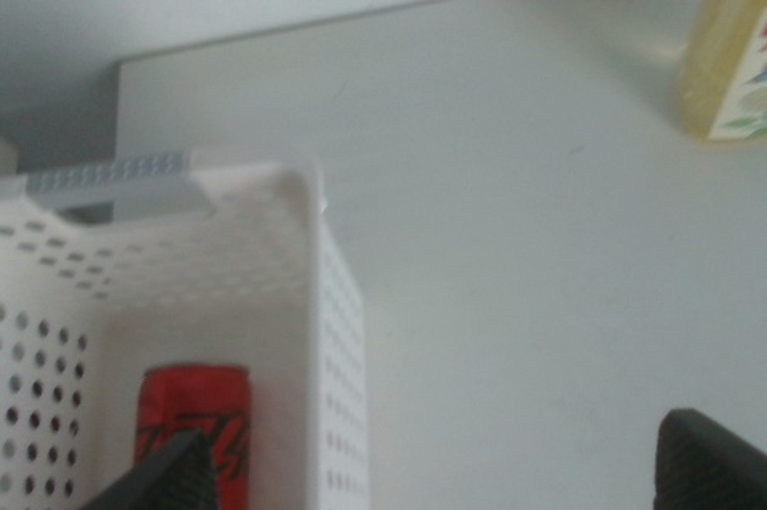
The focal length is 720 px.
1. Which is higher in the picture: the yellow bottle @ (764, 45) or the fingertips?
the yellow bottle @ (764, 45)
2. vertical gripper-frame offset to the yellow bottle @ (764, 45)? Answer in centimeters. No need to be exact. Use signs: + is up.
+5
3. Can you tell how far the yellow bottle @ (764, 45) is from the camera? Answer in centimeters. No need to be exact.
31
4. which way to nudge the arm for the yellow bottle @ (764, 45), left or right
right
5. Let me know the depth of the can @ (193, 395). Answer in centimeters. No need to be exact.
35
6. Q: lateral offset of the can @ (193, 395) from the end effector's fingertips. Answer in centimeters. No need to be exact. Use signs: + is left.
+11
